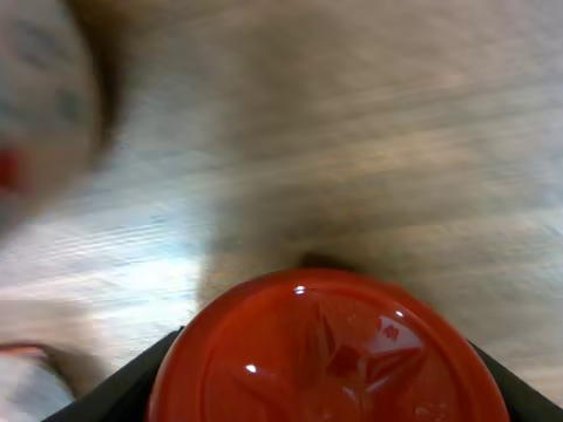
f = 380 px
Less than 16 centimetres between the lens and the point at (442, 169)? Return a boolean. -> true
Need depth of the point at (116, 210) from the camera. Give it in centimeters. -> 9
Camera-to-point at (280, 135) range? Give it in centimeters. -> 8
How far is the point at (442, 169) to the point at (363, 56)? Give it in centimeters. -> 3
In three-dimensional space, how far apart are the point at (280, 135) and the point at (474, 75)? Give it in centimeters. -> 4
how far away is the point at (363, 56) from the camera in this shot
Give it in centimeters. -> 7
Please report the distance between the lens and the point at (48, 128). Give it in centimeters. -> 7
